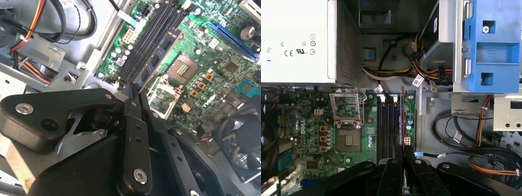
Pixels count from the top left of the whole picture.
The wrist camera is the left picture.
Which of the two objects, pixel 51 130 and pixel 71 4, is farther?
pixel 71 4

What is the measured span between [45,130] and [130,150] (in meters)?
0.035

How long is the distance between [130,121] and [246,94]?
0.269m

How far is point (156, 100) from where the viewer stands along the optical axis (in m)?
0.314

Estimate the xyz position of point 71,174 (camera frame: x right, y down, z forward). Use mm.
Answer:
(-21, 27, 59)

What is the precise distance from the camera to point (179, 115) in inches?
12.97

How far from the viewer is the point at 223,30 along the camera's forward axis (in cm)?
24.6

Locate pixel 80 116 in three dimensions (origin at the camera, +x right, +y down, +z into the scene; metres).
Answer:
(-0.028, 0.011, 0.095)

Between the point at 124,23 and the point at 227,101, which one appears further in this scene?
the point at 227,101

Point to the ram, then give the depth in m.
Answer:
[159,60], 0.141 m

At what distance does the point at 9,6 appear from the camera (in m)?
0.229

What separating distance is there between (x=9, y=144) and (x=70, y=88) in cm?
16.7

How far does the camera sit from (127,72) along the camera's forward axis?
27.8 cm

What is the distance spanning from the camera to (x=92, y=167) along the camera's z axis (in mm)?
65

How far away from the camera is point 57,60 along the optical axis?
0.227m

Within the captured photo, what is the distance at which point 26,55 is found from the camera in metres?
0.222

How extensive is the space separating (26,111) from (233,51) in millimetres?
301

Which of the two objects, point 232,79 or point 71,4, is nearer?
point 71,4
